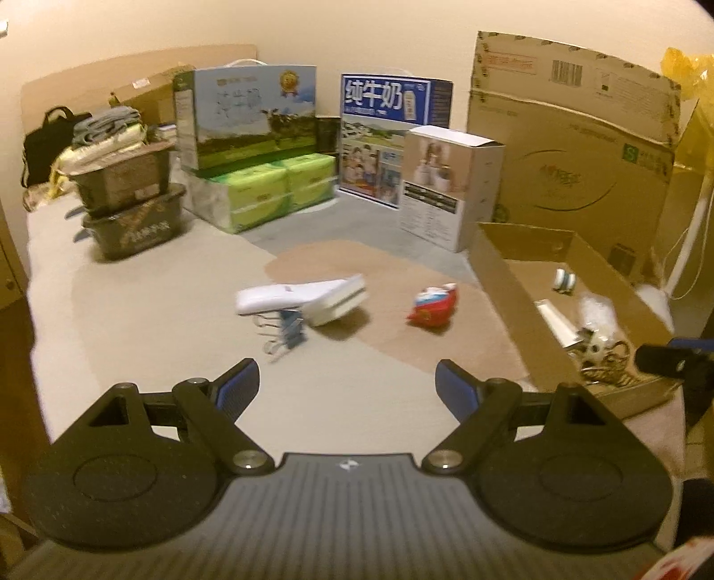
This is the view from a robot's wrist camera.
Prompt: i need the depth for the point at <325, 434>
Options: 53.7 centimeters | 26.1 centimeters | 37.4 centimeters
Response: 26.1 centimeters

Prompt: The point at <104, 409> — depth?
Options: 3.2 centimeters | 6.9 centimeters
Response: 6.9 centimeters

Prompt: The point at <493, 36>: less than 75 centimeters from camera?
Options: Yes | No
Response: Yes

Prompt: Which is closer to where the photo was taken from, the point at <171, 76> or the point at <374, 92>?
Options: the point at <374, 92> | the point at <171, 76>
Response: the point at <374, 92>

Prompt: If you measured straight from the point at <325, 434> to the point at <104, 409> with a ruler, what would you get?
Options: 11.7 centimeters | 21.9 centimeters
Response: 21.9 centimeters

